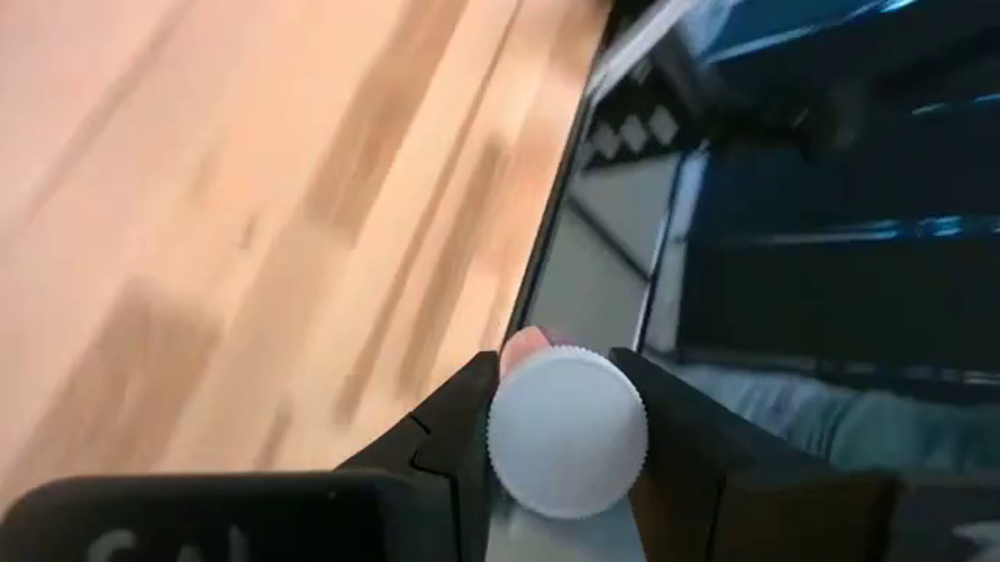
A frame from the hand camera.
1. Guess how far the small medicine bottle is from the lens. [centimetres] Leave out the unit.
7.8
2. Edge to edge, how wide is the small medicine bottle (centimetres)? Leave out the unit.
2.5
